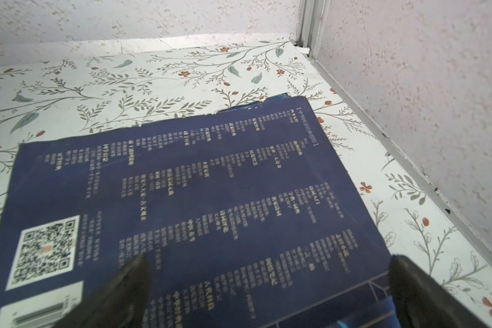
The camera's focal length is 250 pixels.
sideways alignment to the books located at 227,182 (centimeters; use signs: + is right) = -2.9
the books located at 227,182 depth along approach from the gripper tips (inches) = 2.5
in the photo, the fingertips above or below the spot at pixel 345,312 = above
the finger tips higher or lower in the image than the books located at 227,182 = lower
